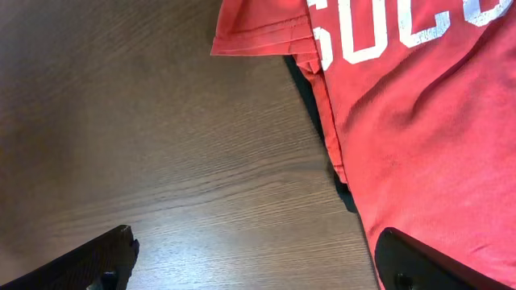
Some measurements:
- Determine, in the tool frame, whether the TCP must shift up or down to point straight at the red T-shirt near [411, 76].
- Up
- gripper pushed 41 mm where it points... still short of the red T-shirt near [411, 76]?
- Yes
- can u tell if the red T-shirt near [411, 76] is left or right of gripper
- Right
